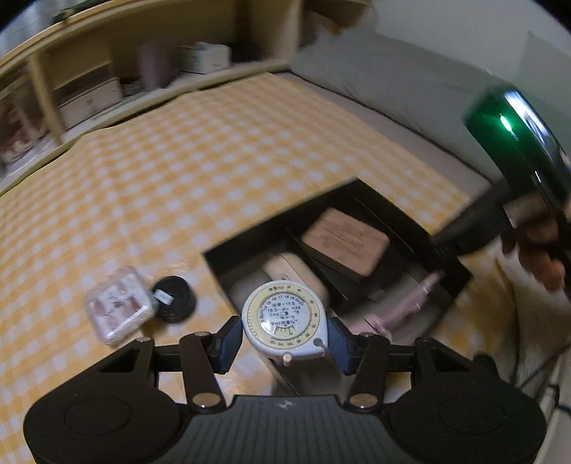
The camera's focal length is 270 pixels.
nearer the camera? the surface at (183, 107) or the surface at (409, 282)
The surface at (409, 282)
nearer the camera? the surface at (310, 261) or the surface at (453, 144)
The surface at (310, 261)
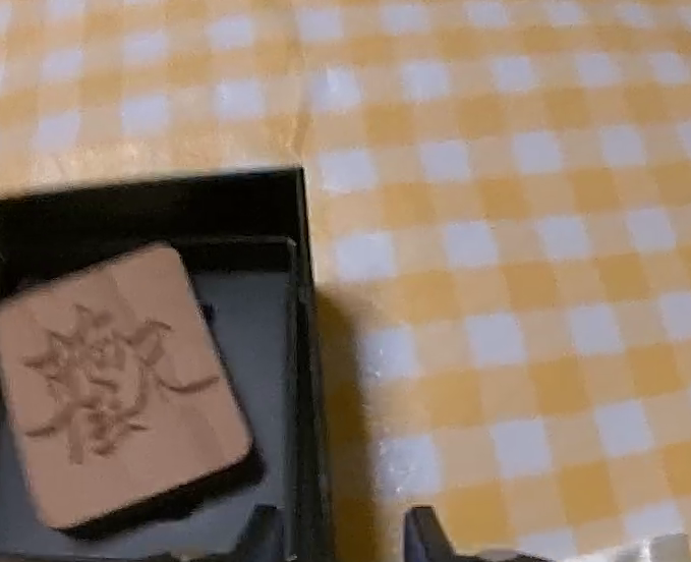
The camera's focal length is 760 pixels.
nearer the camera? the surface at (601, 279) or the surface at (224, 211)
The surface at (224, 211)
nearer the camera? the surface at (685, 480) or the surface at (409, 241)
The surface at (685, 480)
